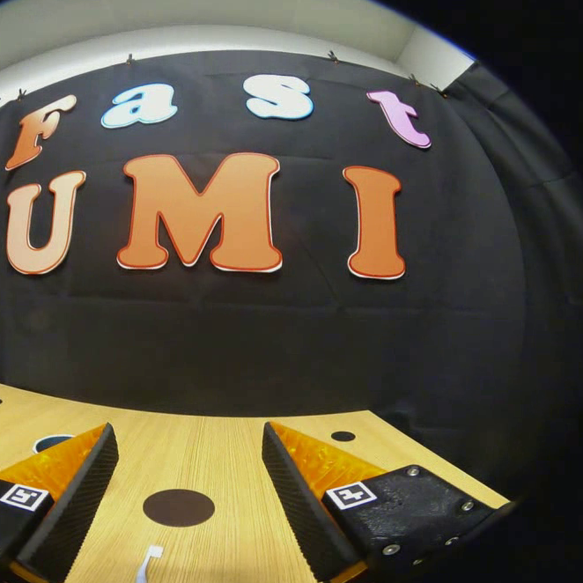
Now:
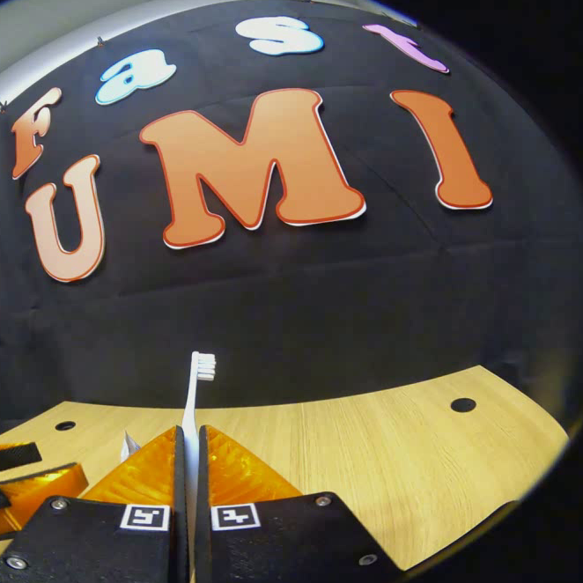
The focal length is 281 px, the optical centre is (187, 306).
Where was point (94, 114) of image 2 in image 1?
[95, 132]
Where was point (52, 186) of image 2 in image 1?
[37, 187]
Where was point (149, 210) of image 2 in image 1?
[112, 230]
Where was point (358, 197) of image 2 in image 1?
[278, 256]
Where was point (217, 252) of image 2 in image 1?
[156, 277]
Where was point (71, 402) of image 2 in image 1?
[2, 384]
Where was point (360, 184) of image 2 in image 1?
[283, 245]
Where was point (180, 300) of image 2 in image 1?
[115, 310]
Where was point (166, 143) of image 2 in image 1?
[142, 179]
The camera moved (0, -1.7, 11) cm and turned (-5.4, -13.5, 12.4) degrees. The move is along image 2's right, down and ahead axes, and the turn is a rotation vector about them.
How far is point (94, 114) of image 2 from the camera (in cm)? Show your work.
Same point in image 1: (95, 132)
Lens distortion: too large to triangulate
Estimated depth ≈ 49.5 cm
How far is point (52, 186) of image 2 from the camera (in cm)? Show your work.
Same point in image 1: (37, 187)
Lens distortion: too large to triangulate
Estimated depth ≈ 58.5 cm
